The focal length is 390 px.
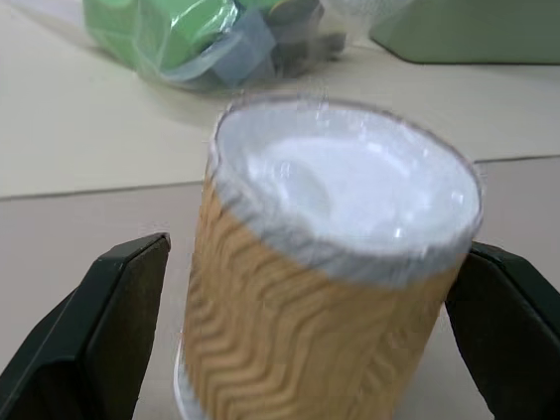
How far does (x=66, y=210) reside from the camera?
0.17 metres

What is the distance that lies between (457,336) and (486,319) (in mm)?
12

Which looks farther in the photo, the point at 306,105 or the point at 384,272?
the point at 306,105

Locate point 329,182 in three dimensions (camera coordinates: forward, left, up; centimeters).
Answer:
(7.8, -1.0, 0.5)

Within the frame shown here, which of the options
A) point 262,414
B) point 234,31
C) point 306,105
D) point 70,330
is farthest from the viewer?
point 234,31

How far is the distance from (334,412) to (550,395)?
0.04 meters

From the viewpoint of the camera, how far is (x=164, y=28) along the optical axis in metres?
0.24

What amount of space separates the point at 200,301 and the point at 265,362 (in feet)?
0.07

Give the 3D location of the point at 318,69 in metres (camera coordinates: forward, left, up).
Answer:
(0.357, -0.034, 0.127)

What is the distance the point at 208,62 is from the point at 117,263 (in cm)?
20.2

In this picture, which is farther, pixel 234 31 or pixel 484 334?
pixel 234 31

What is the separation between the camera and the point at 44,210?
17.0 cm

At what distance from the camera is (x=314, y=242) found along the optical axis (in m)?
0.06

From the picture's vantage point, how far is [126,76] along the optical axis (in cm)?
28.9

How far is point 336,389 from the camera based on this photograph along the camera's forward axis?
7.5cm

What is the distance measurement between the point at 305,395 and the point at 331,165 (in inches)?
1.87

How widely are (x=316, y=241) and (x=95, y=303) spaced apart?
0.04 m

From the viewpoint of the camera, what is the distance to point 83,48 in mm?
313

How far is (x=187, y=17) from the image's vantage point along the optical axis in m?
0.24

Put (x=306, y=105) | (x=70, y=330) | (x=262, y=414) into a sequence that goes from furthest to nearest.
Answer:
(x=306, y=105)
(x=262, y=414)
(x=70, y=330)

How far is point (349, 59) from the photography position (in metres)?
0.39

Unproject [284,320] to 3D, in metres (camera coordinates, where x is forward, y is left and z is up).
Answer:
(0.070, -0.001, -0.020)
